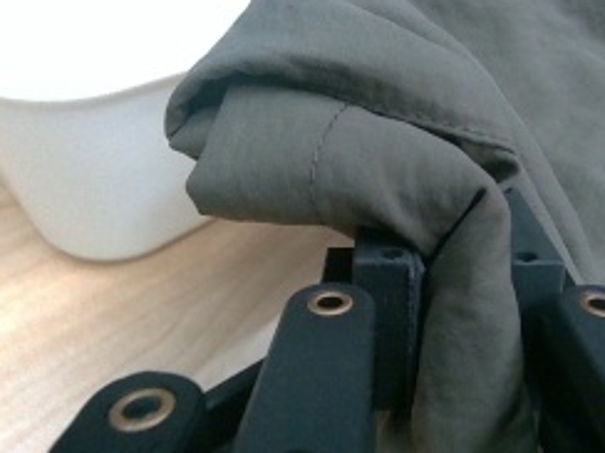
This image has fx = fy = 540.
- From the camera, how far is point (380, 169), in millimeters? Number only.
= 85
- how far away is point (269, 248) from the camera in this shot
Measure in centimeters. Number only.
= 24.2
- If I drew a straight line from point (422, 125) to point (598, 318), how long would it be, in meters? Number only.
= 0.042
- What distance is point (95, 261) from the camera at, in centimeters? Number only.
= 23.5
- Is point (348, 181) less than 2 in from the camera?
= no
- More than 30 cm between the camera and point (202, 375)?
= no
